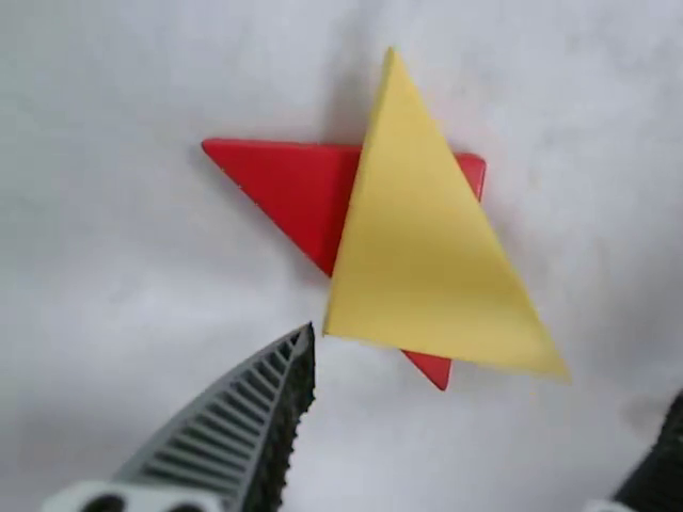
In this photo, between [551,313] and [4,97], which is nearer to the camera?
[4,97]

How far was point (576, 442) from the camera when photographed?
15.5 cm

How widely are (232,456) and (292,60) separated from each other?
0.087 m

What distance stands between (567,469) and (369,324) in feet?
0.317

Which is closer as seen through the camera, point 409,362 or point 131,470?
point 131,470

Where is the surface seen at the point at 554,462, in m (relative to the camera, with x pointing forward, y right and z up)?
(0.158, 0.069, -0.067)

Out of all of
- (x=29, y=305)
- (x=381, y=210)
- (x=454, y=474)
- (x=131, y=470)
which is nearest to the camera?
(x=131, y=470)

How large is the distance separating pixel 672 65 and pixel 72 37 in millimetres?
142

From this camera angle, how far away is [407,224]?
110mm

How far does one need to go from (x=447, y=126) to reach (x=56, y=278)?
0.114 m

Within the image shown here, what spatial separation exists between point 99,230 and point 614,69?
0.445ft

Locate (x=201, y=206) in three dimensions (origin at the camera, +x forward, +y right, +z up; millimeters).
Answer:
(127, -37, 13)

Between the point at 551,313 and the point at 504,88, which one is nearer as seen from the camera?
the point at 504,88

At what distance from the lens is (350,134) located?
0.120m

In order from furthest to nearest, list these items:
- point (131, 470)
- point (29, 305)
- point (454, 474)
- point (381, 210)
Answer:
1. point (454, 474)
2. point (29, 305)
3. point (381, 210)
4. point (131, 470)

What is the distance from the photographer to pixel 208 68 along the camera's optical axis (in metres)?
0.115

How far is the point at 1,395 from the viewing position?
149 millimetres

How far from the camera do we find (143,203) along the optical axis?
127 mm

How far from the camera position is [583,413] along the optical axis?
151 millimetres

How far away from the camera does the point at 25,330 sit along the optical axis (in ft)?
0.462

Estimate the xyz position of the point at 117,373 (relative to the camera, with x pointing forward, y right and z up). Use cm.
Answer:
(14.6, -6.8, -3.5)

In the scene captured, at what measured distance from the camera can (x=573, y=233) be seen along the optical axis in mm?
130
